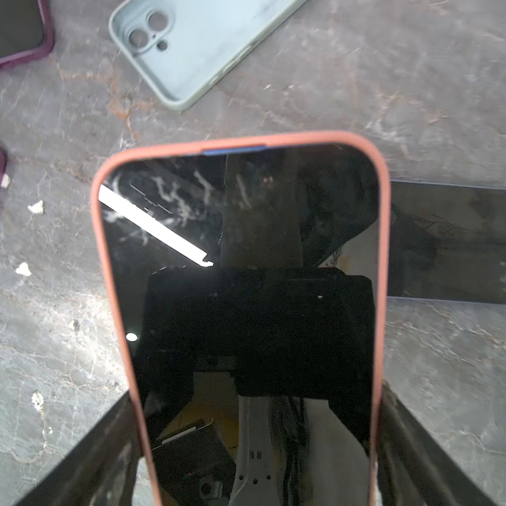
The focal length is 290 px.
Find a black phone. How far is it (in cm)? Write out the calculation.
Position in the image: (457, 227)
Endpoints: (451, 299), (458, 186)
Apparent span = sqrt((458 - 451)^2 + (299 - 186)^2) = 113 px
Actual span ≈ 6.9 cm
Distance from the camera = focal length * actual span / apparent span = 290 * 6.9 / 113 = 17.7 cm
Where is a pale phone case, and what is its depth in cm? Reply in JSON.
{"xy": [184, 41], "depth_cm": 20.0}
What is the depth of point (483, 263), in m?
0.185
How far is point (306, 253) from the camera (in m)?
0.075
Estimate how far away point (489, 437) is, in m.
0.187
